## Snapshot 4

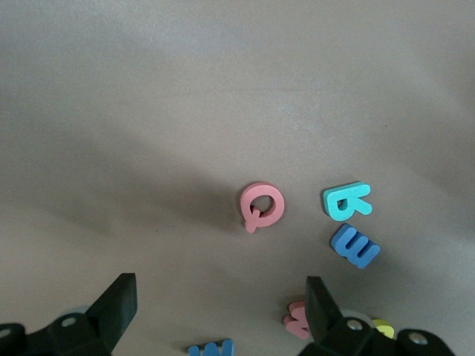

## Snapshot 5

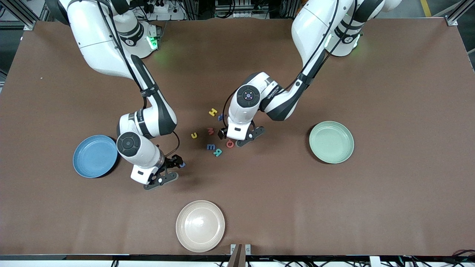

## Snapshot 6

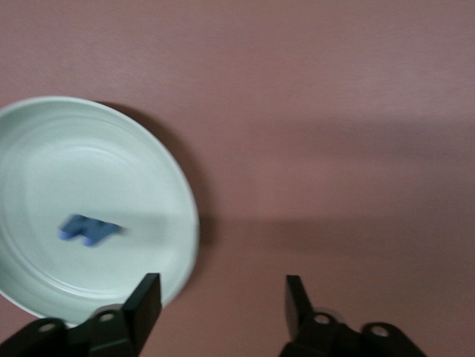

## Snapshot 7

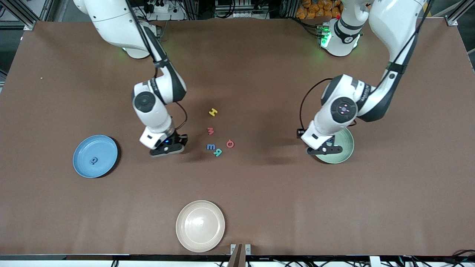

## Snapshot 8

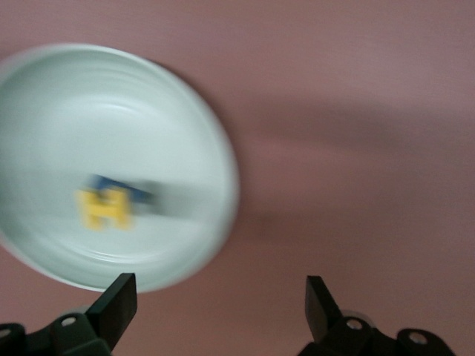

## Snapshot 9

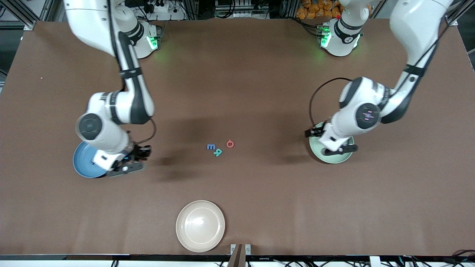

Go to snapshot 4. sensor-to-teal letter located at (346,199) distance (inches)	8.5
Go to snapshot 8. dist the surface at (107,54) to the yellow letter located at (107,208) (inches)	4.2
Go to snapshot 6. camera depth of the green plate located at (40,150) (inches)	9.8
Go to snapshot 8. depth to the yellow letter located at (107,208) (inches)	8.1
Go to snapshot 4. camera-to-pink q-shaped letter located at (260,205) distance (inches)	8.6
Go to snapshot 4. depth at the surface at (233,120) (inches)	7.8
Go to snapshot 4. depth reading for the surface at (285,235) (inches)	8.9
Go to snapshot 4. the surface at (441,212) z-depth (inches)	9.3
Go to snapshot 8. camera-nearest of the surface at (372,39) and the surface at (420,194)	surface at (372,39)
